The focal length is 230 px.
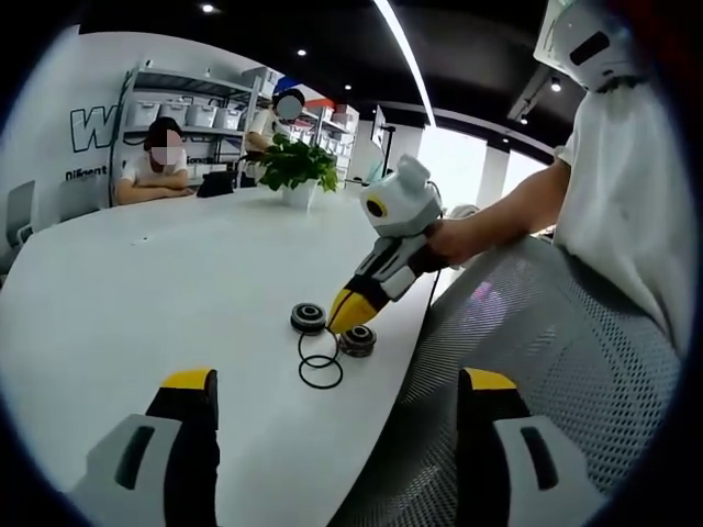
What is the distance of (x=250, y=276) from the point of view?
360 millimetres

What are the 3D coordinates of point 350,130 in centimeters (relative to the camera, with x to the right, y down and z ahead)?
(8.8, -295.8, 437.6)

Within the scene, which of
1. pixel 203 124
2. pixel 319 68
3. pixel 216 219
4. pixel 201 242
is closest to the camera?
pixel 201 242

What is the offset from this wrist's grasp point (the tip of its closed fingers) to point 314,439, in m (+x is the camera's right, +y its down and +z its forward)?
(-0.029, 0.078, 0.030)

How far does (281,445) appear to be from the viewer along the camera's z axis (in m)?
0.134

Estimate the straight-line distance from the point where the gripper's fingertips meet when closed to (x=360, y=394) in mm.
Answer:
103

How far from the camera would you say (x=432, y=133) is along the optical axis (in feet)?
15.722

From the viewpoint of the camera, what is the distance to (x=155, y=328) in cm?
19.7

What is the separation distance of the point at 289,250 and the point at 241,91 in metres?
2.718

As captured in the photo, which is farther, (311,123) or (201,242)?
(311,123)

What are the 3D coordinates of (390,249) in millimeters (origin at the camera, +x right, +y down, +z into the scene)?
(51, -21, 266)

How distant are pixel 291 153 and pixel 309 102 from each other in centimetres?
397.6

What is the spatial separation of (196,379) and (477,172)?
19.775 feet

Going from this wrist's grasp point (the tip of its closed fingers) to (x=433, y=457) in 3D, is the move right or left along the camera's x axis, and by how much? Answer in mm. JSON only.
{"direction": "right", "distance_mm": 62}

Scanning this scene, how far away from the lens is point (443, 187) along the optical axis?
16.478 feet

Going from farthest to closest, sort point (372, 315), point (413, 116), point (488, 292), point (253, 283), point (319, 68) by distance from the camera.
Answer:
point (413, 116), point (319, 68), point (253, 283), point (488, 292), point (372, 315)

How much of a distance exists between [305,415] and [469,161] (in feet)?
19.699

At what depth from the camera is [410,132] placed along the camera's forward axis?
500.1cm

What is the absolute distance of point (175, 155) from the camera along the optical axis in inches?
34.15

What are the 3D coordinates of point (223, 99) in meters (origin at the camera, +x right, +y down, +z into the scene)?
(-1.617, -2.207, 2.124)

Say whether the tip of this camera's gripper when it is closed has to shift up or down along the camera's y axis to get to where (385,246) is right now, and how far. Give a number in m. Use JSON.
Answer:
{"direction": "up", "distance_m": 0.084}

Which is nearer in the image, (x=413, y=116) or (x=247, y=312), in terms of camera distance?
(x=247, y=312)

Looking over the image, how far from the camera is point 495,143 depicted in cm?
420.6

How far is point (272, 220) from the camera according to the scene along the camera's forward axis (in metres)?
0.699

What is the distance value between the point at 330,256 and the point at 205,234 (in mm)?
313

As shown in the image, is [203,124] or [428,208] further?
[203,124]

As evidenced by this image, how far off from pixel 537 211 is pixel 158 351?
0.494 meters
